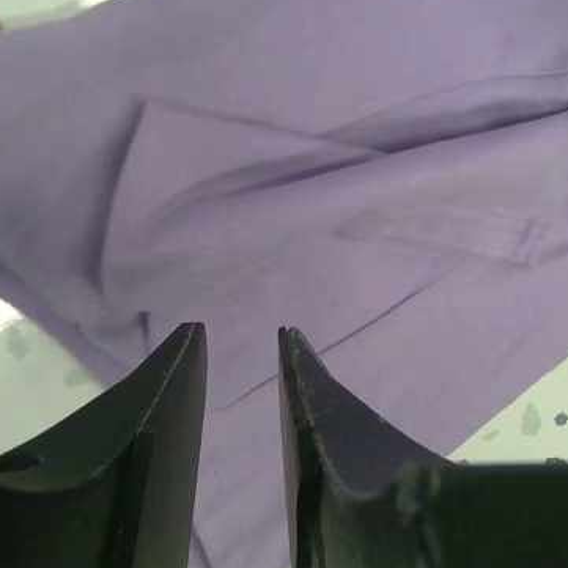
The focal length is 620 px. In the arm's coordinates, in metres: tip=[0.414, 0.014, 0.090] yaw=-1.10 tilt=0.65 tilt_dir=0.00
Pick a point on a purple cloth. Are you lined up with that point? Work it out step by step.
Purple cloth: pixel (433, 129)
Spot straight below the gripper: (177, 246)
Offset right in the image ≈ 0.106 m
Offset up in the image ≈ 0.038 m
Image right, in the arm's axes = (cos(yaw), sin(yaw)) = (cos(-1.10), sin(-1.10)) = (0.454, -0.891)
Image up, in the arm's axes = (-sin(yaw), cos(yaw)) = (0.891, 0.454)
Move = offset right × image right + offset up × image up = 0.106 × (0.454, -0.891) + 0.038 × (0.891, 0.454) = (0.082, -0.077) m
Target = tip + move = (0.414, 0.014) + (0.082, -0.077) = (0.496, -0.063) m
Length of the move = √(0.082² + (-0.077)²) = 0.112 m
Lined up (within 0.02 m)? 0.112 ≥ 0.02, so no
